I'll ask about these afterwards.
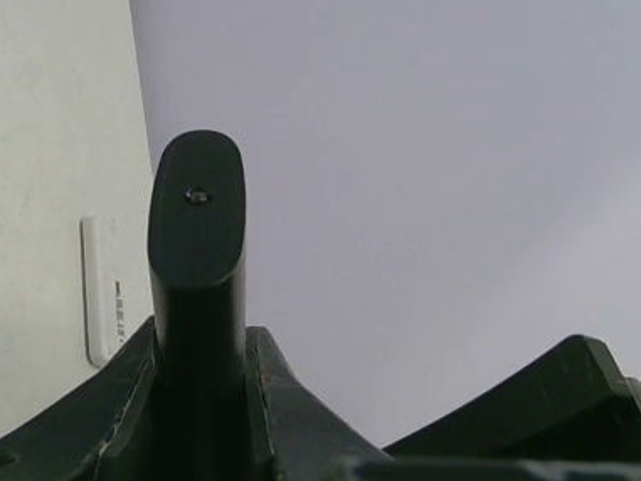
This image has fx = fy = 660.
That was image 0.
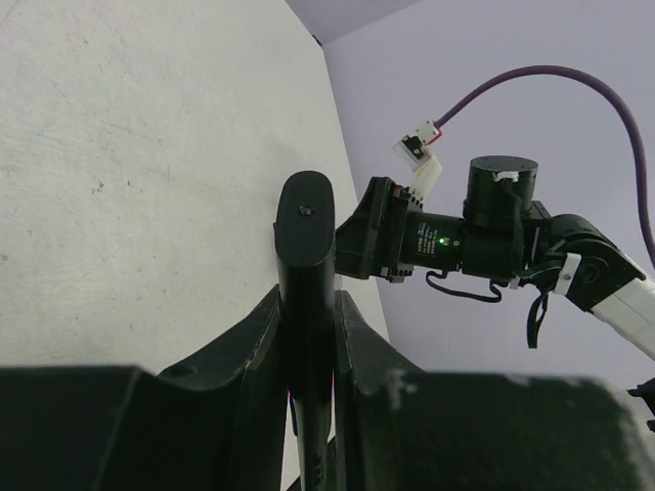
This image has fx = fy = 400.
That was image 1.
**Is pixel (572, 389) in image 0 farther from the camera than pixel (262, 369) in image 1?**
Yes.

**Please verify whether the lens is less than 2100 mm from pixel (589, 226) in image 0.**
Yes.

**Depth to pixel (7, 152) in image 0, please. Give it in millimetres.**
444 mm.

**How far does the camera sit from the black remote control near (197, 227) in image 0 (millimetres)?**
91 mm.

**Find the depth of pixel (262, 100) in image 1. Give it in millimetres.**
528 mm.

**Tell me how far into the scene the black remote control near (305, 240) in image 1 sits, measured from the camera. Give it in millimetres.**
90 mm.

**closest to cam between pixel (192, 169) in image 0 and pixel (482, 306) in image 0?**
Pixel (192, 169) in image 0.

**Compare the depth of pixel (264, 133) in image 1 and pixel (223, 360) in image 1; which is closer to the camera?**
Pixel (223, 360) in image 1.

